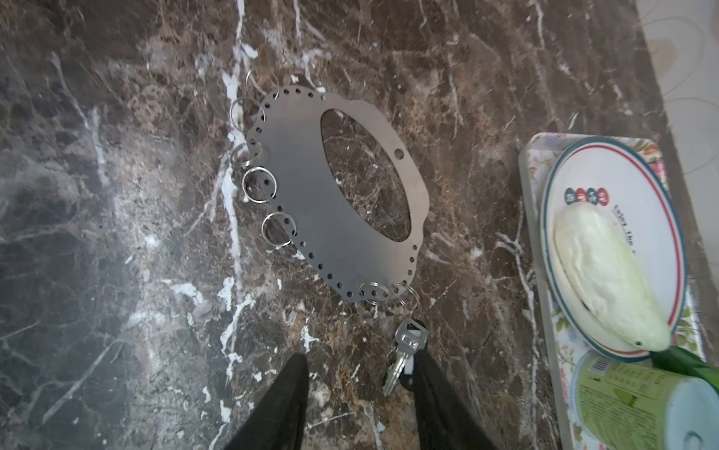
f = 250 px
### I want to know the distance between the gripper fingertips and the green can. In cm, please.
About 24.7 cm.

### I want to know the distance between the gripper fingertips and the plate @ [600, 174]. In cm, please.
About 32.2 cm.

